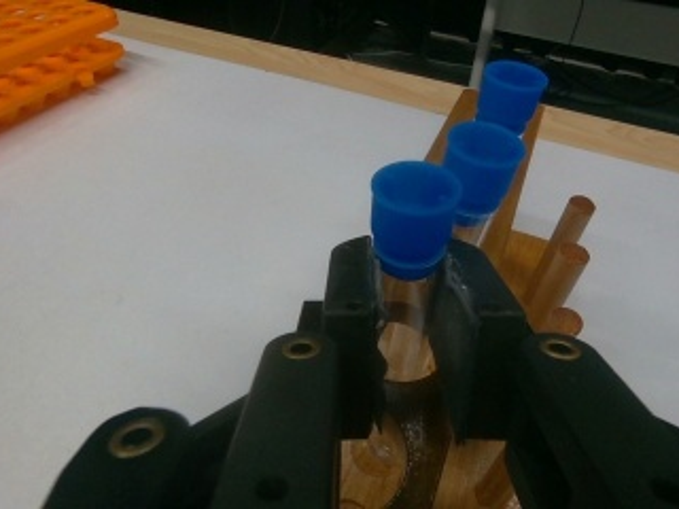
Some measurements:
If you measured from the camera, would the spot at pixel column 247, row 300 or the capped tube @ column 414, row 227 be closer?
the capped tube @ column 414, row 227

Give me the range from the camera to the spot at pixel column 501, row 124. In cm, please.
10.1 centimeters

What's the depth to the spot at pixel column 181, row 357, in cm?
20.3 centimeters

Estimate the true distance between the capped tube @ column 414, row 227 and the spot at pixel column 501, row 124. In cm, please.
4.5 centimeters

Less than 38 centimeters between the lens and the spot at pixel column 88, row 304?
yes

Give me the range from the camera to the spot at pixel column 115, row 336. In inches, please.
8.3 inches

